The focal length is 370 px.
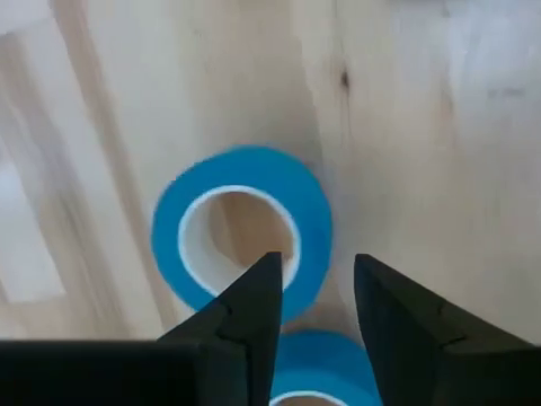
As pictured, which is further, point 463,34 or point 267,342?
point 463,34

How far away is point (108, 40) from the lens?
0.14 metres

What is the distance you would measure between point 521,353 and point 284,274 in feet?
0.28

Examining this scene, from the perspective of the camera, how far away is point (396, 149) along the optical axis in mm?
126

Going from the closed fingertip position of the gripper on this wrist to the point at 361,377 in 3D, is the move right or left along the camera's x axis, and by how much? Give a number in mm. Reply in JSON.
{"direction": "right", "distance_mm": 18}

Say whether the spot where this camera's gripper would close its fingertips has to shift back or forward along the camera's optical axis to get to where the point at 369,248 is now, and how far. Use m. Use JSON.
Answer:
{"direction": "forward", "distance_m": 0.029}

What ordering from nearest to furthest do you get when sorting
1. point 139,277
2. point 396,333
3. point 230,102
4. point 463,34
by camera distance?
point 396,333, point 463,34, point 230,102, point 139,277

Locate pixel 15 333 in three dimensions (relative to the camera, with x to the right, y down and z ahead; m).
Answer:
(-0.127, 0.065, 0.187)

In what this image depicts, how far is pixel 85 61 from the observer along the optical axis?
0.465ft

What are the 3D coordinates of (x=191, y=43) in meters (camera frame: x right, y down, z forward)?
(-0.028, -0.056, 0.132)

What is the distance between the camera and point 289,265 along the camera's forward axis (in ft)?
0.40

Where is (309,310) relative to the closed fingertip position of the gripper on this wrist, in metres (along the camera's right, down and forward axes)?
(0.001, 0.024, 0.041)

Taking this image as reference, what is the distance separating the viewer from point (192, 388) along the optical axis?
37mm

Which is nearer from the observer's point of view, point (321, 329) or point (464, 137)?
point (464, 137)

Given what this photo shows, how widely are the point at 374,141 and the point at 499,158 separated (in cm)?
4.2

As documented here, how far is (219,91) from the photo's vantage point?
0.13 meters

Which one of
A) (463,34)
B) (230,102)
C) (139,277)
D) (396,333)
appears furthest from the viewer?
(139,277)

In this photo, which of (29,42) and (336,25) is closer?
(336,25)

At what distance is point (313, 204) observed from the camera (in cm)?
12.0

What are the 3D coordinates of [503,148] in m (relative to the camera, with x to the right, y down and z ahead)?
(0.077, -0.018, 0.119)

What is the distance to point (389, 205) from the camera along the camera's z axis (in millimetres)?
132

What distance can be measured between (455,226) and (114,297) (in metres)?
0.15

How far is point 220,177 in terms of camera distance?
0.392 ft

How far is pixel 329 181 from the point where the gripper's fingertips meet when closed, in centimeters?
3.9

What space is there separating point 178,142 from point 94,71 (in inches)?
1.63

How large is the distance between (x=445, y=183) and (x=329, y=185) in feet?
0.13

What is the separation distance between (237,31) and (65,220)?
4.24 inches
